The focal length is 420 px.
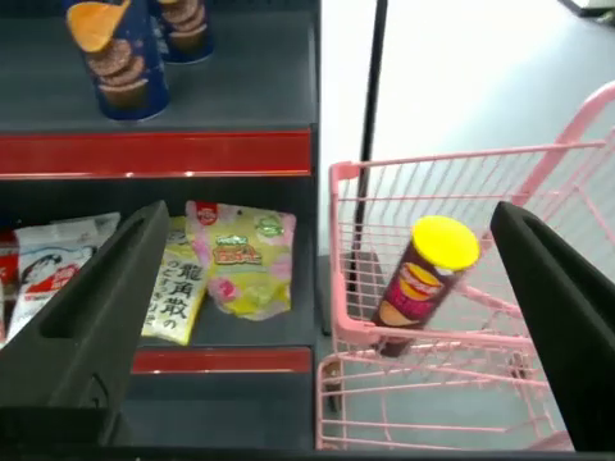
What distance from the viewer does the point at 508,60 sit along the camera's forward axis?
257.8cm

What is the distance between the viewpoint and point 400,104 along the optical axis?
89.39 inches

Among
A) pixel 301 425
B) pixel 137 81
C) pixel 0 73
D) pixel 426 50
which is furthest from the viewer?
pixel 426 50

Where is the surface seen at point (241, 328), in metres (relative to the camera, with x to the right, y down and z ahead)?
(-0.112, 0.165, 0.700)

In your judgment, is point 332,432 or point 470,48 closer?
point 332,432

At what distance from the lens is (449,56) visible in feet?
8.48

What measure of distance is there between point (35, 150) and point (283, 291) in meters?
0.41

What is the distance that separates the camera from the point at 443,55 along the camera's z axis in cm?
259.6

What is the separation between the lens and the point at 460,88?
2.38m

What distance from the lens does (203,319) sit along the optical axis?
70.9 cm

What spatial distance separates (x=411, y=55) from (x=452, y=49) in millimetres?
283

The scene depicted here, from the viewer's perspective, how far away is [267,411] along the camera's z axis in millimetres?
996

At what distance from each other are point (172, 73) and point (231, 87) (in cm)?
7.1

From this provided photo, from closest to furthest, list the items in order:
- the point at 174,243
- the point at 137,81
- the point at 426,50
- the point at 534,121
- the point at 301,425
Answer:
the point at 137,81
the point at 174,243
the point at 301,425
the point at 534,121
the point at 426,50

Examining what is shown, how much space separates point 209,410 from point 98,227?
0.51 meters

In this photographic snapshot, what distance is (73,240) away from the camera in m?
0.76

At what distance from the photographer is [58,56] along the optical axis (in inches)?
19.12

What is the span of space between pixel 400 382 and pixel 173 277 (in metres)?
0.69

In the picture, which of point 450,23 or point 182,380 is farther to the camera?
point 450,23

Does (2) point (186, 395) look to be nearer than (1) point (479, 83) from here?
Yes

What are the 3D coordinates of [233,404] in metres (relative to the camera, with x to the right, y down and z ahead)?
(-0.180, 0.421, 1.007)

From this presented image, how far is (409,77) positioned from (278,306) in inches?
82.44

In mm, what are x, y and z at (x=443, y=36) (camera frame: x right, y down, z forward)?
(878, -1257, 2736)
